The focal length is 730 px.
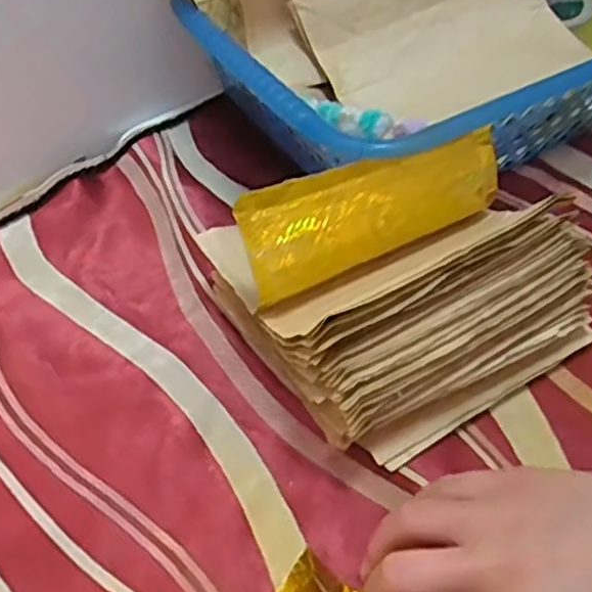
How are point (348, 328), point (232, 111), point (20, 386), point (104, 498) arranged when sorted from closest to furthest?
1. point (348, 328)
2. point (104, 498)
3. point (20, 386)
4. point (232, 111)

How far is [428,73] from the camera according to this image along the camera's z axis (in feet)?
1.524

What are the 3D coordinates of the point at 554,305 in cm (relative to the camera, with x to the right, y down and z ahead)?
(13.0, 0.5, 36.3)

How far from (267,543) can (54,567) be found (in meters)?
0.098

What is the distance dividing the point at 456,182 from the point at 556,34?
14.6 cm

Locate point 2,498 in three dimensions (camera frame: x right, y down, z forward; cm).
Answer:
(-14.5, 10.0, 36.9)

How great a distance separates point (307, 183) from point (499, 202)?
16.7 centimetres

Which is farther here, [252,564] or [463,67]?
[463,67]

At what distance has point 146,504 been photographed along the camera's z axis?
35.8cm

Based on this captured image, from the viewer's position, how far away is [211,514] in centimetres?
35.2

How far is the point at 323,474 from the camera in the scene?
0.361m

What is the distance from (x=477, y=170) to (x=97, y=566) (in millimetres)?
276

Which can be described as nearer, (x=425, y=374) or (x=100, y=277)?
(x=425, y=374)

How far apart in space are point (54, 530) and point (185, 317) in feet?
0.441

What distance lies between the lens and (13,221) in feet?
1.609

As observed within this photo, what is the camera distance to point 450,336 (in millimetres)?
334

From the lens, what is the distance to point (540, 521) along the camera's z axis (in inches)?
11.21

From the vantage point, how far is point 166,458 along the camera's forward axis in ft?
1.219

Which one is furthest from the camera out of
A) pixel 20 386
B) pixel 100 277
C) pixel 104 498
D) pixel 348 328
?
pixel 100 277

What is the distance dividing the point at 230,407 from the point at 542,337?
16.5 cm

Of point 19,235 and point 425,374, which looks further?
point 19,235

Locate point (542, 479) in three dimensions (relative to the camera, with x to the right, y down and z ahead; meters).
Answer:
(0.102, 0.076, 0.301)

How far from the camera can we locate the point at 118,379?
40.4 centimetres
